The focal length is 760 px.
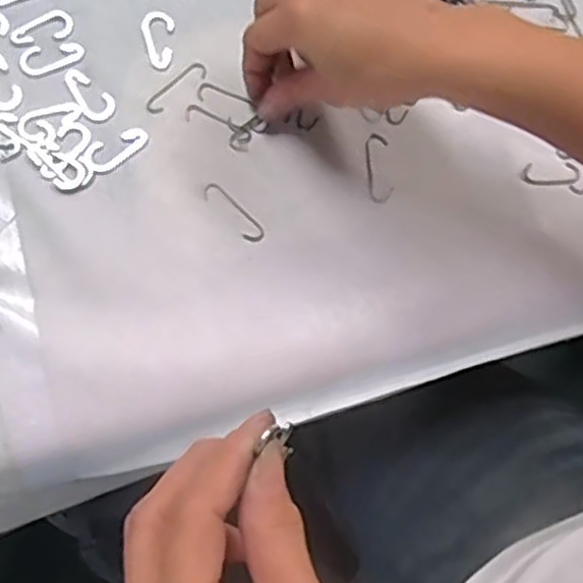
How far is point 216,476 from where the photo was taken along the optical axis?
0.233 metres

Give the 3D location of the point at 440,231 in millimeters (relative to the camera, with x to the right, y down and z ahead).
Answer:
(82, -33, 420)

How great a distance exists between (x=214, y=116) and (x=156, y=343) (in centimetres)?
13.6

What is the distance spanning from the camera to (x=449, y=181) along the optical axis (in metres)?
0.425

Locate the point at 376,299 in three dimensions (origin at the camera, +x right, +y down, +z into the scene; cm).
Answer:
(4.6, 0.4, 40.9)

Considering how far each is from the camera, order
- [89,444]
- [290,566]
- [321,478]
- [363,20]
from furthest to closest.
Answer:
[321,478] > [89,444] > [363,20] > [290,566]

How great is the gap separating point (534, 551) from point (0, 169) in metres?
0.347

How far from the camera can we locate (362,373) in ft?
1.319

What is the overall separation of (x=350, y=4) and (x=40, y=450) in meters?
0.264

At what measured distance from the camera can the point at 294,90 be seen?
0.397 m

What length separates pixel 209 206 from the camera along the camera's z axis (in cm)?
41.6

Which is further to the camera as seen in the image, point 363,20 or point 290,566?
point 363,20

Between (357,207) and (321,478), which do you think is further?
(321,478)

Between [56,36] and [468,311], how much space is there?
0.286 metres

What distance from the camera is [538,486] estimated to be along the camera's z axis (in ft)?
1.456

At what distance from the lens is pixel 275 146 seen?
429mm

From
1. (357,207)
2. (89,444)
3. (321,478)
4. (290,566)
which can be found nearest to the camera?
(290,566)

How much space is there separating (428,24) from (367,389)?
18.4 centimetres

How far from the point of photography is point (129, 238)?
0.406 m

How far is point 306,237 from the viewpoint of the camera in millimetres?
417

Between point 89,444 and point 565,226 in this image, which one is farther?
point 565,226

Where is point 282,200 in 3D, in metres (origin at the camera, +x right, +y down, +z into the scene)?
(-0.005, -0.051, 0.421)

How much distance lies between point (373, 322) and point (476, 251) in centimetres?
7.0
